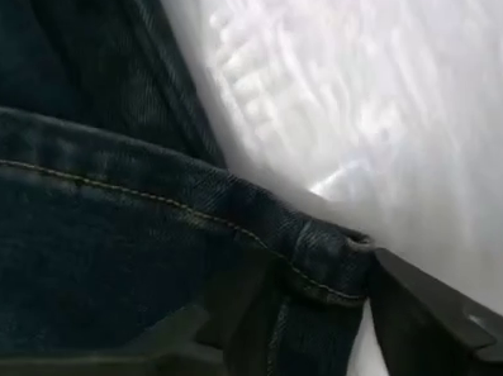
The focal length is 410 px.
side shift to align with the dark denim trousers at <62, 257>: 72 mm left
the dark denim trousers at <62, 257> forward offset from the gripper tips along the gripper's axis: 7 mm
